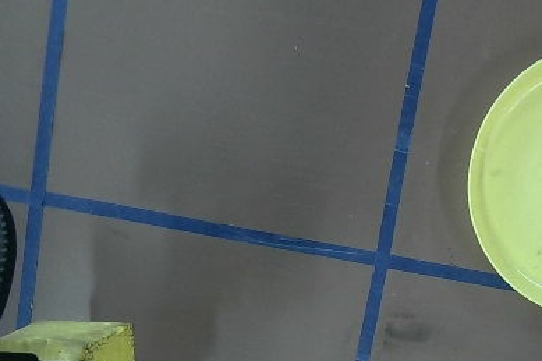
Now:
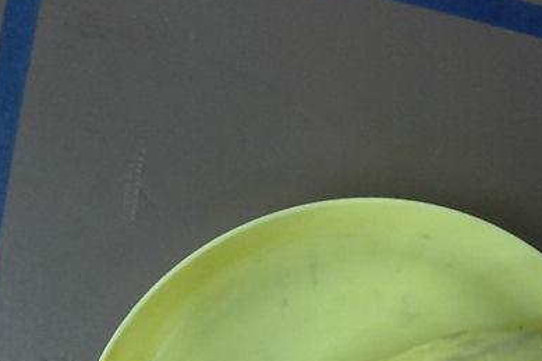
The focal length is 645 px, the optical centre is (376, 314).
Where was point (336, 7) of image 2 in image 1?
out of view
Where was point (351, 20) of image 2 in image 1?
out of view
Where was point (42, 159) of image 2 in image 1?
[444, 32]
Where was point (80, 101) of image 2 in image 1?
[463, 3]
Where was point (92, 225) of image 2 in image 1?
[466, 63]
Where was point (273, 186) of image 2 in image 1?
out of view
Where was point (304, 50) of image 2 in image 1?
out of view
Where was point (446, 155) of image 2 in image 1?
out of view
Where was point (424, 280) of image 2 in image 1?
out of view
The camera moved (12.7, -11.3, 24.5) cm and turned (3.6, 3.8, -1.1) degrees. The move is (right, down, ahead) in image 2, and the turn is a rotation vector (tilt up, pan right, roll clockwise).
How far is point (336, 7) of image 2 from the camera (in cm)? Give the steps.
In image 1: out of view, so can't triangulate
Depth by eye ≈ 20.7 cm
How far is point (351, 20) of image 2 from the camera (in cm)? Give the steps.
In image 1: out of view, so can't triangulate
Depth by eye ≈ 20.7 cm
